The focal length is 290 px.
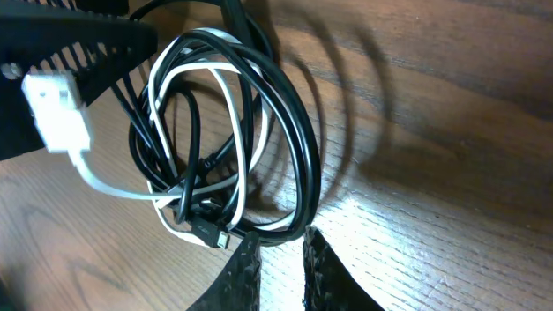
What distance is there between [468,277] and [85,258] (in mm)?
300

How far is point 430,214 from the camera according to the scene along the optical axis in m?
0.107

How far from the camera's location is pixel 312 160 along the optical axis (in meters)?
0.097

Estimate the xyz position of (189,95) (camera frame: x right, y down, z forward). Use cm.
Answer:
(-4.9, -3.3, 15.9)

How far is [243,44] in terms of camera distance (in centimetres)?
12.2

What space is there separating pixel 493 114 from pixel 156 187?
0.157m

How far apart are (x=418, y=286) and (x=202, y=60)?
0.136 metres

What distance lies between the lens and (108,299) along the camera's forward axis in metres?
0.249

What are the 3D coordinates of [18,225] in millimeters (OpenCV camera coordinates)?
(-318, 86, 348)

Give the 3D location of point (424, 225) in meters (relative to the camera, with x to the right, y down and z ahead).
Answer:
(0.056, 0.026, 0.108)

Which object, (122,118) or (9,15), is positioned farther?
(122,118)

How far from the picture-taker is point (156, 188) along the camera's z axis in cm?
16.2

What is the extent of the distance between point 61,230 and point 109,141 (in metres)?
0.142

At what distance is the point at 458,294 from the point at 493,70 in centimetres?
8.0

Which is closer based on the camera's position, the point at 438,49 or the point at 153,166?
the point at 438,49

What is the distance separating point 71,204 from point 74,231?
26 mm

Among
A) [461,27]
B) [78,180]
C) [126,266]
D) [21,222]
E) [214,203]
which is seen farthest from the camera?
[21,222]

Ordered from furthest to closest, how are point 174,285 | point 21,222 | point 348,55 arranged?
point 21,222 → point 174,285 → point 348,55

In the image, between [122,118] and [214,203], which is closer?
[214,203]

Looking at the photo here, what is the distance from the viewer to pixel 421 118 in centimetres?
10.4

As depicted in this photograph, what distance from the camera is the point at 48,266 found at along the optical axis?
0.315 metres

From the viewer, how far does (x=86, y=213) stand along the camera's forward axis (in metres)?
0.250

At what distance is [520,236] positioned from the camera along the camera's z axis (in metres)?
0.093
